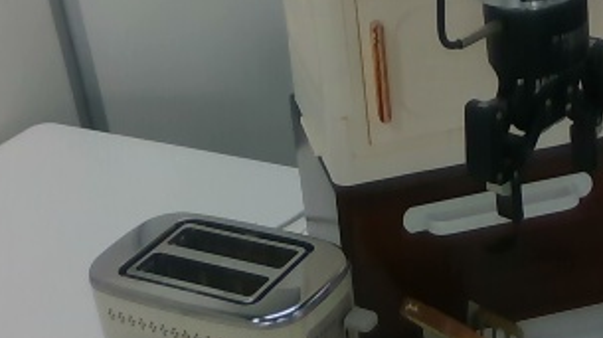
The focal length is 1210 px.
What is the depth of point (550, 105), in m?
0.89
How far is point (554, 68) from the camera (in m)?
0.86
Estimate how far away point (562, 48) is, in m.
0.85
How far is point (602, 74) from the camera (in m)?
0.94
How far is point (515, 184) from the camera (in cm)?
90.8
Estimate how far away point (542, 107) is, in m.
0.89
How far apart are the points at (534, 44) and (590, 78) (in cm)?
11.4
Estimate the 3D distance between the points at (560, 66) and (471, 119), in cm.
7.4
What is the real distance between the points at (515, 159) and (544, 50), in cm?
8.6
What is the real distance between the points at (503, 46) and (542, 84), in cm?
4.8
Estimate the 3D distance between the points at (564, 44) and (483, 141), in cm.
8.9
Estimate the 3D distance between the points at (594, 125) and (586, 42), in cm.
9.7
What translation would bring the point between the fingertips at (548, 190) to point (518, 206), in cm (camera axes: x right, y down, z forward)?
-2.8, 1.5, -3.9
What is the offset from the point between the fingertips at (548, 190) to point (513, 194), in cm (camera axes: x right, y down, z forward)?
-3.3, 0.6, -4.3
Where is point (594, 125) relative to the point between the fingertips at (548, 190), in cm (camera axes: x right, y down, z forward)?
3.5, -5.1, -0.6
